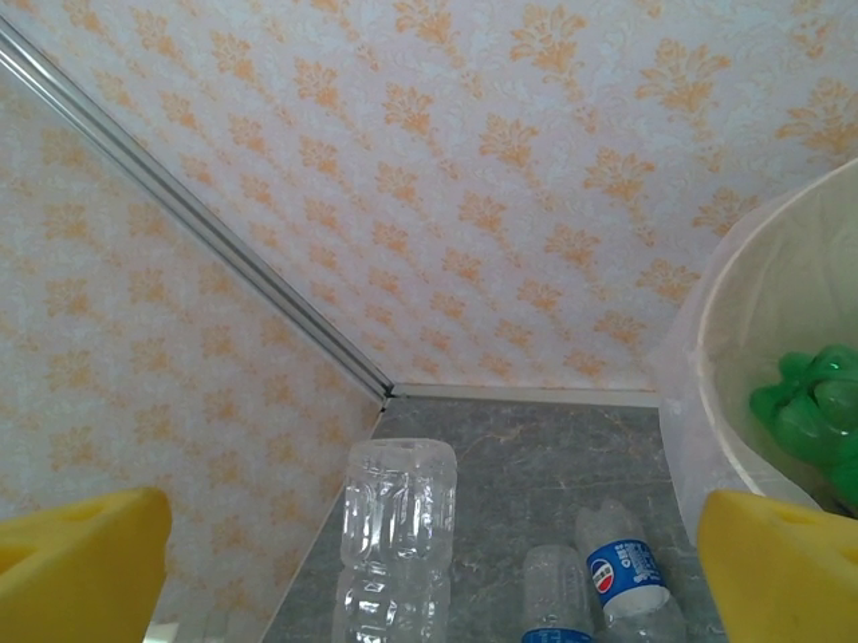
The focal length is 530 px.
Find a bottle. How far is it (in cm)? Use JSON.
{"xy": [641, 610], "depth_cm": 42.1}
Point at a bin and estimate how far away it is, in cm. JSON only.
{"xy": [775, 291], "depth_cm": 29.7}
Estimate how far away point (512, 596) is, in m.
0.547
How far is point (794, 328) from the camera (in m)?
0.314
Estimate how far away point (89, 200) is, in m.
0.670
